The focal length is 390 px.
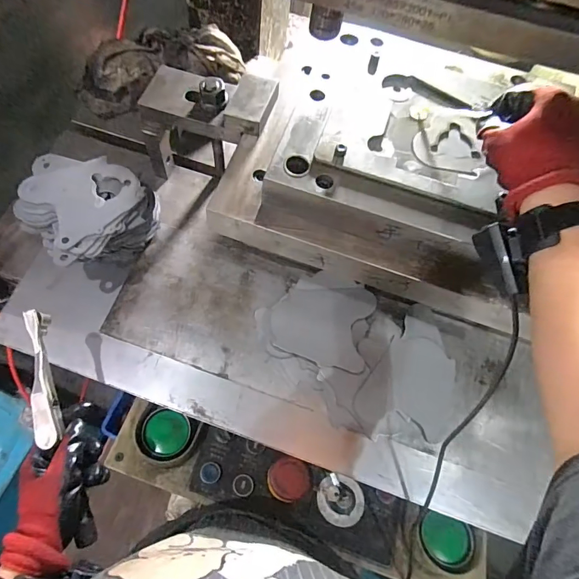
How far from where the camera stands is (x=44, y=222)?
1.608 feet

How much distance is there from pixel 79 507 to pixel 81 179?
415 mm

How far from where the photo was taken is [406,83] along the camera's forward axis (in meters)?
0.520

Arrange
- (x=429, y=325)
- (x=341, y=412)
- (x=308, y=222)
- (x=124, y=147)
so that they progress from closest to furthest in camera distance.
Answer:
1. (x=308, y=222)
2. (x=341, y=412)
3. (x=429, y=325)
4. (x=124, y=147)

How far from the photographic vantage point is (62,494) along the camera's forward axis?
36.0cm

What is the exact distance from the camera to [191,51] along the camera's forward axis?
674 millimetres

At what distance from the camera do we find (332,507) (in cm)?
55.5

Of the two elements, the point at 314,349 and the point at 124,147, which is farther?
the point at 124,147

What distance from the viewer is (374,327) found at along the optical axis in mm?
571

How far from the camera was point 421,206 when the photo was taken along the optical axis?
450mm

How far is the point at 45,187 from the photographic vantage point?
51.8 centimetres

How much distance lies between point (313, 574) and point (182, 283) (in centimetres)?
43.2

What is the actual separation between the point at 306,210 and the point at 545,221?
223 mm

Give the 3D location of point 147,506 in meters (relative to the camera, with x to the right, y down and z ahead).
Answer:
(-0.471, 0.715, 1.197)

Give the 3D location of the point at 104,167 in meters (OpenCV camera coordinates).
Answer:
(-0.261, -0.171, 0.528)

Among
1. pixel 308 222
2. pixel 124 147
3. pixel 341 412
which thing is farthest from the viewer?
pixel 124 147

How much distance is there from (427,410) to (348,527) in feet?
0.657

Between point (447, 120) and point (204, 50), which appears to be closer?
point (447, 120)

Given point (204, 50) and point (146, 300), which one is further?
point (204, 50)

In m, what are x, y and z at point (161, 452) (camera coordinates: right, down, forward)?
(-0.189, 0.239, 0.541)

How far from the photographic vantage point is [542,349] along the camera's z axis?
0.324 m

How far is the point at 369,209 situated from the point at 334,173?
2.24 inches

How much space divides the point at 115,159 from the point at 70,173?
20.8 centimetres
